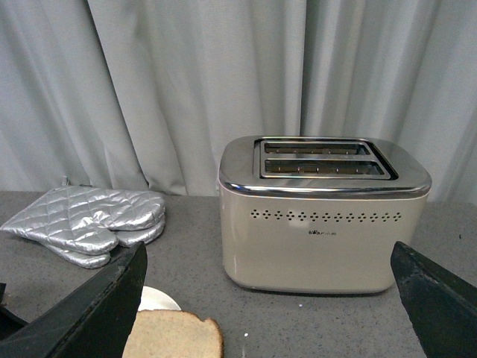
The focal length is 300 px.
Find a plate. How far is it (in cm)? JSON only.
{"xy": [154, 298], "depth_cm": 40.2}
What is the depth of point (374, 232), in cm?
34.4
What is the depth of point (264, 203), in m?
0.334
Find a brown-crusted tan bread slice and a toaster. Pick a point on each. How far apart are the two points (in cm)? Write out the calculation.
Brown-crusted tan bread slice: pixel (165, 333), depth ≈ 35.0 cm
Toaster: pixel (317, 210), depth ≈ 33.1 cm
Difference across the image ≈ 22.9 cm
Depth difference = 35.0 − 33.1 = 1.9 cm
Straight-line distance = √(difference across the image² + depth difference²) = √(22.9² + 1.9²) = 23.0 cm
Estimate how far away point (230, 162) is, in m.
0.376
